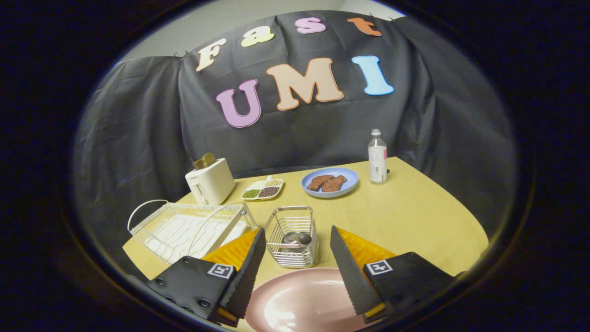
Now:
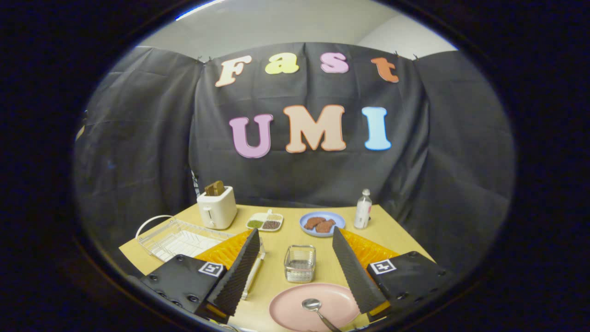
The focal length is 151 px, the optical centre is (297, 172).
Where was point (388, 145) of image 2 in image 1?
[390, 88]
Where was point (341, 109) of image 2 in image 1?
[328, 60]
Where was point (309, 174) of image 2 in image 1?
[309, 131]
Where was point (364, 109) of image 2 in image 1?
[354, 59]
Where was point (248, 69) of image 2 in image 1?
[224, 48]
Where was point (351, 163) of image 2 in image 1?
[354, 113]
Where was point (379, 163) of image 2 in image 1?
[386, 108]
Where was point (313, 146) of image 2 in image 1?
[307, 100]
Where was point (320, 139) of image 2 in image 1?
[313, 92]
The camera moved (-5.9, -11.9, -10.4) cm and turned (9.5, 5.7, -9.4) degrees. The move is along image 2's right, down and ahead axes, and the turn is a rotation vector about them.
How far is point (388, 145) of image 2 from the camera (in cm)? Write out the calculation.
In image 1: (390, 88)
Lens distortion: too large to triangulate
Depth by eye ≈ 79.3 cm
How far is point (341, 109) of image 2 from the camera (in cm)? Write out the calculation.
In image 1: (328, 60)
Lens distortion: too large to triangulate
Depth by eye ≈ 80.2 cm
